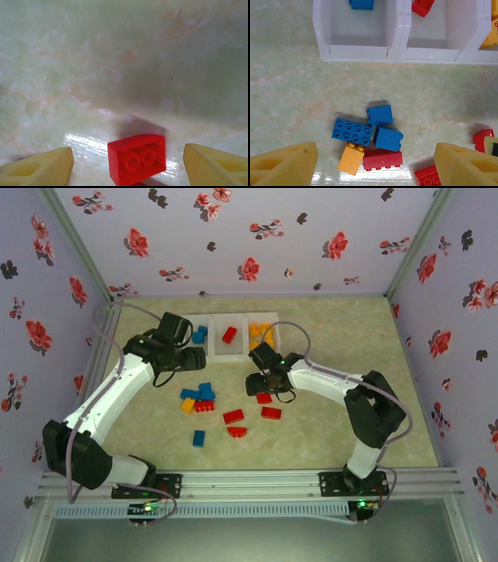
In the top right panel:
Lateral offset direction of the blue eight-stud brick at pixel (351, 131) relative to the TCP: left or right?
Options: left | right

left

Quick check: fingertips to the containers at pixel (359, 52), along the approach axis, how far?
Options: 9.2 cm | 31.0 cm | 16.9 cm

16.9 cm

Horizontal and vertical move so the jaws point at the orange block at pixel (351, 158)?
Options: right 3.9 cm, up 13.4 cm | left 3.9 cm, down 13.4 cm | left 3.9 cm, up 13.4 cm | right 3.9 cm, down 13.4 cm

left 3.9 cm, down 13.4 cm

